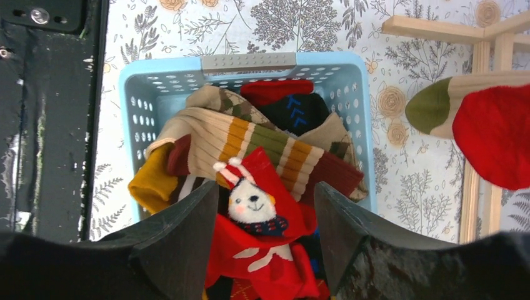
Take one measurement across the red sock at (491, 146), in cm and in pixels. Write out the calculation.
True size ≈ 7.1 cm
Edges: (491, 87), (491, 182)
Size in pixels = 182 - 87 = 95 px
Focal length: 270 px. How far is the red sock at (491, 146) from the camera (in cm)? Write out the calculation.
Depth = focal length · true size / size in pixels = 270 · 7.1 / 95 = 20.2 cm
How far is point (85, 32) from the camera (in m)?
0.274
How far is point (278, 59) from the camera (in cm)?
22.6
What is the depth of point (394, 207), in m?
0.348
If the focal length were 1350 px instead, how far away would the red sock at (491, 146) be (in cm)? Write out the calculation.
Depth = focal length · true size / size in pixels = 1350 · 7.1 / 95 = 100.9 cm
